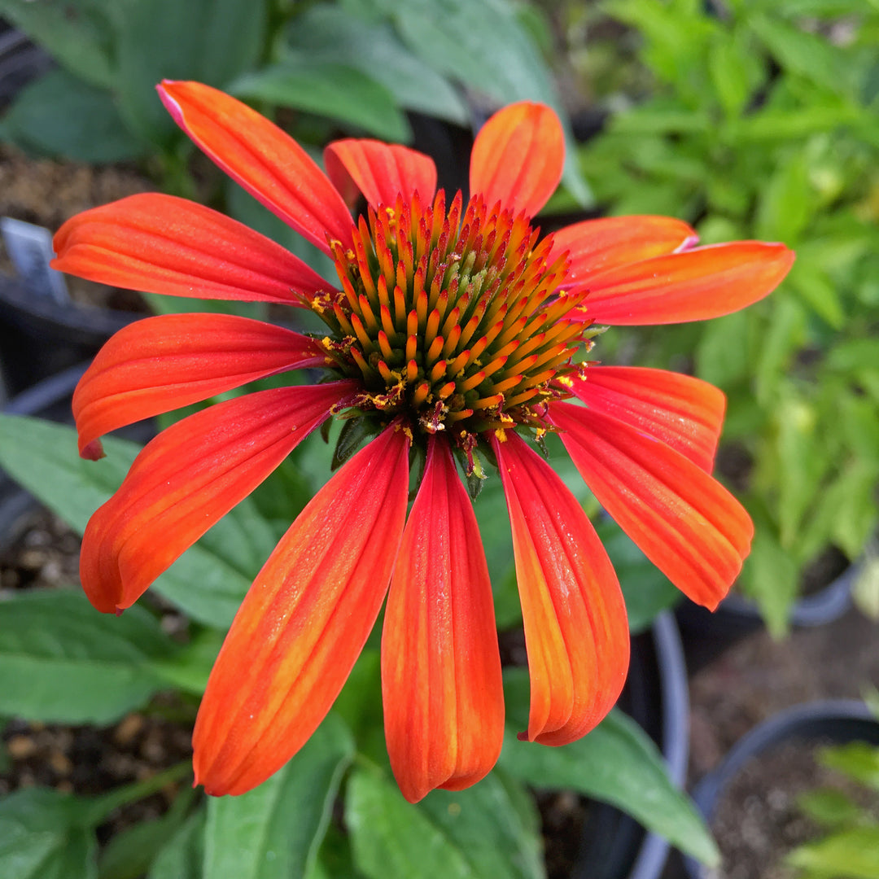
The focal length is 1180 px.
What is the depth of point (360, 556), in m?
0.127
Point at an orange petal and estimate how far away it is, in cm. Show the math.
Pixel: (303, 622)
Opposite edges: (213, 793), (401, 431)
Span in the image = √((401 - 213)² + (793 - 431)²) = 408 px
Physical span ≈ 4.1 cm
Distance from the camera = focal length · physical span / span in the image = 1180 · 4.1 / 408 = 11.9 cm
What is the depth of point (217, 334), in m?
0.135
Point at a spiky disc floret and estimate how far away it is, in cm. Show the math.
Pixel: (452, 317)
Opposite edges: (330, 245), (565, 374)
Span in the image = √((565 - 330)² + (374 - 245)²) = 268 px
Physical span ≈ 3.2 cm
Distance from the camera = focal length · physical span / span in the image = 1180 · 3.2 / 268 = 14.1 cm
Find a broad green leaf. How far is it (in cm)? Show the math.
Pixel: (605, 771)
Opposite edges: (507, 713), (718, 855)
Span in the image = √((718 - 507)² + (855 - 713)²) = 254 px
Physical span ≈ 3.8 cm
Distance from the camera = focal length · physical span / span in the image = 1180 · 3.8 / 254 = 17.7 cm
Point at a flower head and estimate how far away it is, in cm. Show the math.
Pixel: (424, 404)
Opposite edges: (160, 87), (618, 688)
Span in the image = √((618 - 160)² + (688 - 87)²) = 756 px
Physical span ≈ 8.7 cm
Distance from the camera = focal length · physical span / span in the image = 1180 · 8.7 / 756 = 13.6 cm
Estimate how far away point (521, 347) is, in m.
0.141
